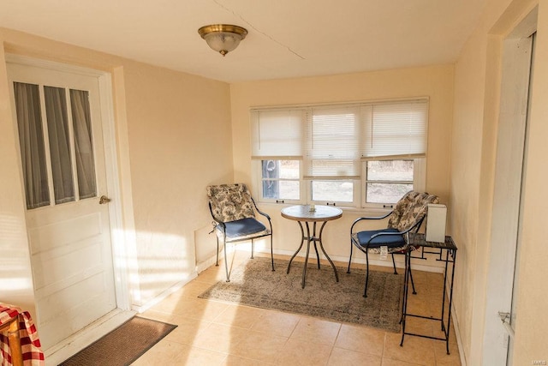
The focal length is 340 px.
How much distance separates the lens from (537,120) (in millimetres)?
1216

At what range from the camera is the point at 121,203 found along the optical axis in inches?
118

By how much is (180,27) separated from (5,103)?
1.15 metres

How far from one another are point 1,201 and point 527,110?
297cm

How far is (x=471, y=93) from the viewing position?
2.32 m

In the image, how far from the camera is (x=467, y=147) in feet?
7.93

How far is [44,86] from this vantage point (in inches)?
96.3

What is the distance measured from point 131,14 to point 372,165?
2.89 m

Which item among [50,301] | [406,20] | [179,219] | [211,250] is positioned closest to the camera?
[406,20]

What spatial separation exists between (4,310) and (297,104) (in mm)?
3295

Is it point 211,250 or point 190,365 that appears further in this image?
point 211,250

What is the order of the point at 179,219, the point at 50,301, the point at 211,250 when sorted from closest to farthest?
the point at 50,301 → the point at 179,219 → the point at 211,250

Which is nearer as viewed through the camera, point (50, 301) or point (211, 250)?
point (50, 301)

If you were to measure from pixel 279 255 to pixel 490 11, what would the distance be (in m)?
3.43

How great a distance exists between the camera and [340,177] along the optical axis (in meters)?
4.01

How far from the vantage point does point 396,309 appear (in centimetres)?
304

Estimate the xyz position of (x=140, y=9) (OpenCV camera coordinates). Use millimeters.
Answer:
(-726, -943, 1850)

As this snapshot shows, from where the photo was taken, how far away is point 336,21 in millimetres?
2102

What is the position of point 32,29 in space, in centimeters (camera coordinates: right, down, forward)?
(-151, -96, 213)

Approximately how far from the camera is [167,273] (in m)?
3.41

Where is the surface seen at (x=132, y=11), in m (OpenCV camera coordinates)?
(-0.78, -0.94, 1.87)

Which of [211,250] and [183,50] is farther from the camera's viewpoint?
[211,250]

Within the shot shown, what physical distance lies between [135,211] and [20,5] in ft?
5.61
